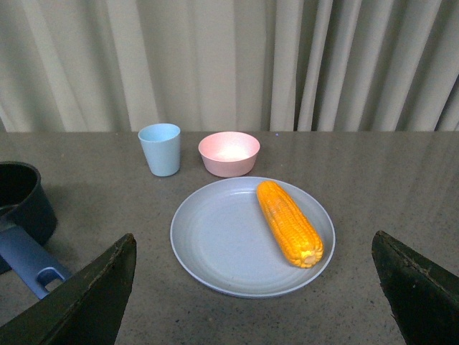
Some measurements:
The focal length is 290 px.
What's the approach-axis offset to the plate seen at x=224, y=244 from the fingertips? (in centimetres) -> 22.1 cm
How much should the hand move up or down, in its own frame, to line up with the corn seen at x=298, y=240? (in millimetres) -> 172 mm down
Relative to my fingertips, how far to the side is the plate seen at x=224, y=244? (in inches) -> 0.7 in to the left
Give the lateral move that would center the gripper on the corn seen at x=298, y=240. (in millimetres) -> 75 mm to the right
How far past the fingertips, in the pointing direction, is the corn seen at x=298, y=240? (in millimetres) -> 186 mm
